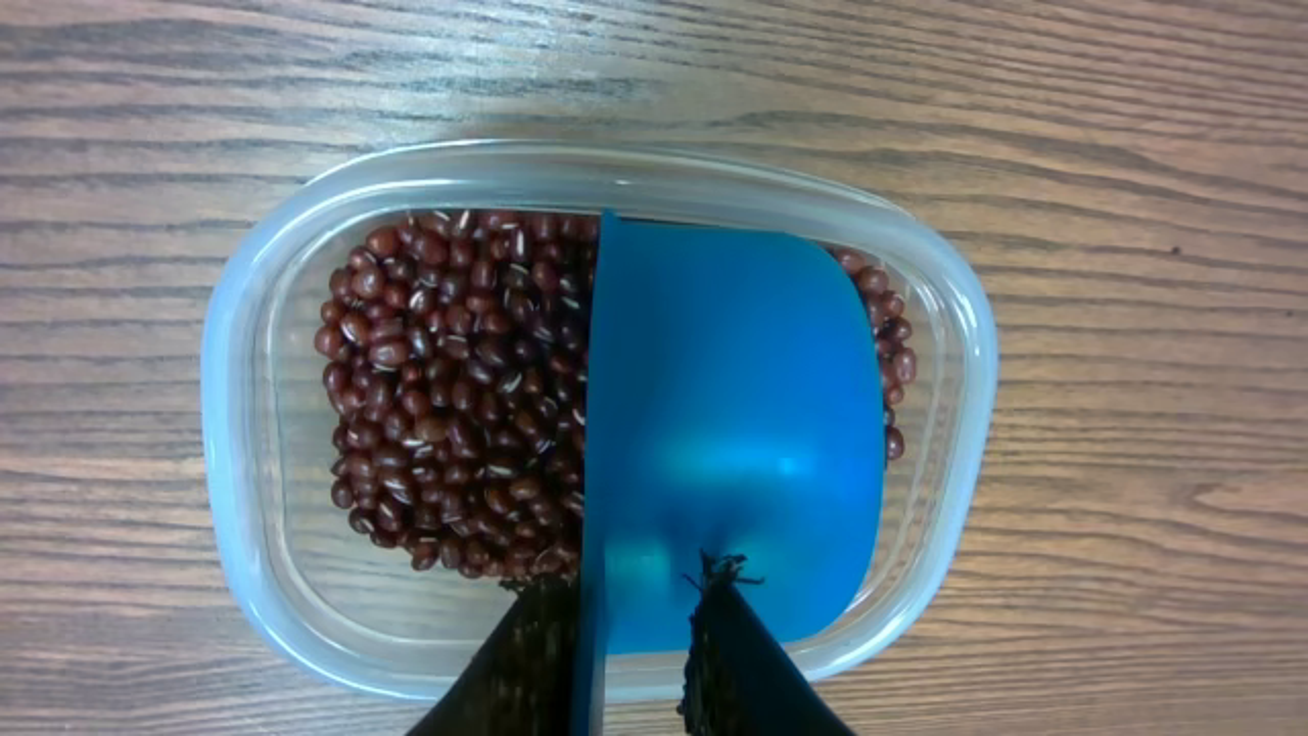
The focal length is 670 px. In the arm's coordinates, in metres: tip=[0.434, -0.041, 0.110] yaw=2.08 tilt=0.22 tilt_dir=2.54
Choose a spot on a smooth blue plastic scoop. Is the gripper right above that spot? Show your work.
Smooth blue plastic scoop: at (726, 409)
Going straight down, the gripper lands at: (645, 601)
Error right in the image ~ 0.015 m
Error up in the image ~ 0.025 m
Image right, in the arm's axes = (cos(yaw), sin(yaw)) = (cos(2.08), sin(2.08)) = (-0.487, 0.873)
Image up, in the arm's axes = (-sin(yaw), cos(yaw)) = (-0.873, -0.487)
Move = error right * image right + error up * image up = 0.015 * (-0.487, 0.873) + 0.025 * (-0.873, -0.487) = (-0.029, 0.001) m
Goal = tip + move = (0.434, -0.041) + (-0.029, 0.001) = (0.405, -0.040) m
Length of the move = sqrt((-0.029)**2 + 0.001**2) = 0.029 m
Lined up (within 0.02 m)? 0.029 >= 0.02, so no
